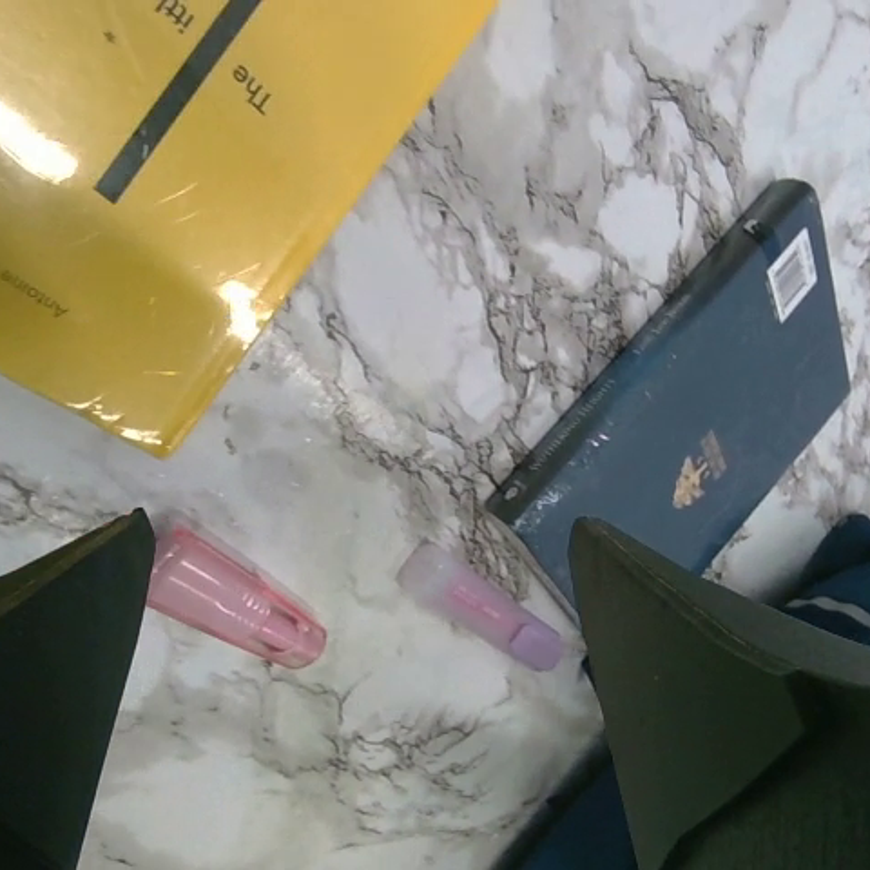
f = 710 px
Q: What is the depth gap between the gripper fingertips and the yellow book seen at x=86, y=191, along the approach direction only?
A: 81 millimetres
Q: What's the range from the camera to the navy book seen at x=689, y=426?
A: 342 millimetres
Q: Tell me which way, left or right, the TCP should go for the navy book seen at x=689, y=426.
A: right
